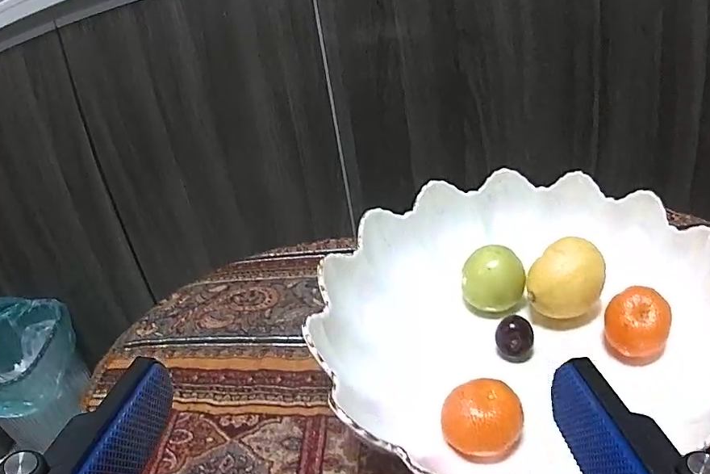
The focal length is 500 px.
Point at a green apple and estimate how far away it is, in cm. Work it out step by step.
Position in the image: (492, 278)
Edges: (493, 245), (493, 317)
Size in pixels = 317 - 245 = 72 px
Physical size ≈ 5.2 cm
Depth = focal length · physical size / size in pixels = 500 · 5.2 / 72 = 36.1 cm
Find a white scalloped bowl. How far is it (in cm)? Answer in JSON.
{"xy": [367, 346], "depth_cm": 31.8}
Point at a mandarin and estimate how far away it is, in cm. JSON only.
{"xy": [636, 323], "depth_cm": 27.7}
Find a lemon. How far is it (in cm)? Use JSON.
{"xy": [565, 277], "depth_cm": 31.2}
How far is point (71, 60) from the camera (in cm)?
65.1
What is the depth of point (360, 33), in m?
0.69
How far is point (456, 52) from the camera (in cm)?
71.4
